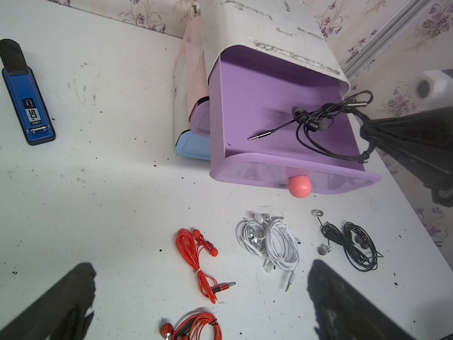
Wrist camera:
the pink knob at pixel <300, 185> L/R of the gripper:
Right.
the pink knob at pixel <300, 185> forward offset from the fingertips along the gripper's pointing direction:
12.7 cm.
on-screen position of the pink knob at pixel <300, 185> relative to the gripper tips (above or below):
Above.
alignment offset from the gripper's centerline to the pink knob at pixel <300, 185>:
Right by 10.4 cm; down by 5.0 cm.
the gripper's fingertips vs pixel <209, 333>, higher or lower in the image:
Higher.
